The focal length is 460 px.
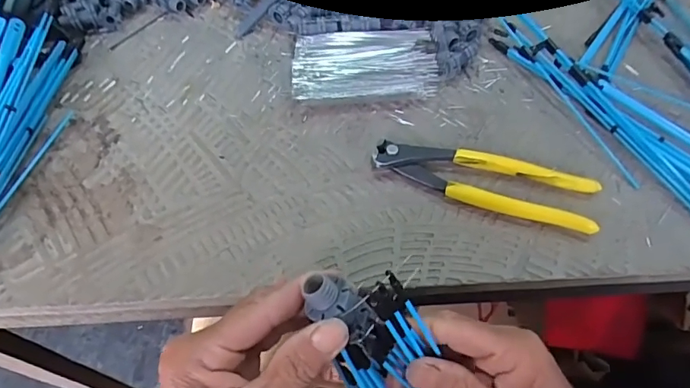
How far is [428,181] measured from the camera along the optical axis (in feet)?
1.150

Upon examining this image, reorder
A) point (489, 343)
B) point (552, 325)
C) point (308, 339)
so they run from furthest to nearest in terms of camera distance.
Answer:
point (552, 325) > point (489, 343) > point (308, 339)

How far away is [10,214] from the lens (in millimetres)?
358

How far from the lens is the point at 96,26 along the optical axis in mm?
476

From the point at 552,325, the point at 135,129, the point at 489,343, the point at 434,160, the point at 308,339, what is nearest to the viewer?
the point at 308,339

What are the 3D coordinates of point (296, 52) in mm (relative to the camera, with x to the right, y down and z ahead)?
(-45, -131, 430)

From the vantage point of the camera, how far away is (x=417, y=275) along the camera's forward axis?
31.8 centimetres

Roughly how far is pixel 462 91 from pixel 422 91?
1.41 inches

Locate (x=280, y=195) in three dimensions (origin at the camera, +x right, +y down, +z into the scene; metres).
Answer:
(-0.050, 0.001, 0.360)

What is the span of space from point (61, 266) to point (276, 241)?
15.4 centimetres

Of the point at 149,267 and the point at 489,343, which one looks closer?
the point at 489,343

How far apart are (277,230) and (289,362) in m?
0.148

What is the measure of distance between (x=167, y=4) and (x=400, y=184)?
31.7cm

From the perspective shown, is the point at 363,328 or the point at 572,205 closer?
the point at 363,328

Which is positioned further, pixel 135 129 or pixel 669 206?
pixel 135 129

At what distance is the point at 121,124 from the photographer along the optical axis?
1.338 ft

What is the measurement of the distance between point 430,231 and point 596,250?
11.4cm

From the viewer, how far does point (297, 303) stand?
22.2 centimetres

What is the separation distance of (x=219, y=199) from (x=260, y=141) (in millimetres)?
62

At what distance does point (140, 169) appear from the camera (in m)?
0.379

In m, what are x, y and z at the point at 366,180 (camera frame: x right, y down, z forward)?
(0.017, -0.010, 0.363)

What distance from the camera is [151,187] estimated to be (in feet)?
1.205

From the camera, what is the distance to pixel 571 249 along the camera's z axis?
12.69 inches
